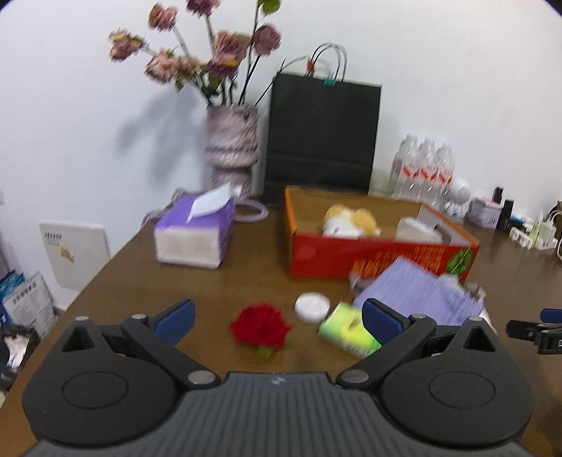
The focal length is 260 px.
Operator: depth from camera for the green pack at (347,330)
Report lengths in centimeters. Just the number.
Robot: 25.1
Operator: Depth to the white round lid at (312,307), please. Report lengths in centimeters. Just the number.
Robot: 30.1
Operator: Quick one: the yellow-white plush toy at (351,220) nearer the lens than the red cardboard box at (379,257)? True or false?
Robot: false
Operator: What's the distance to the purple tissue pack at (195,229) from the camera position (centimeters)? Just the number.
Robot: 34.9
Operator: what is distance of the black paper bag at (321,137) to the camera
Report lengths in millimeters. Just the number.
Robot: 569
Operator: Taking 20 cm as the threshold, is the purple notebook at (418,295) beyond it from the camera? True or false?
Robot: true
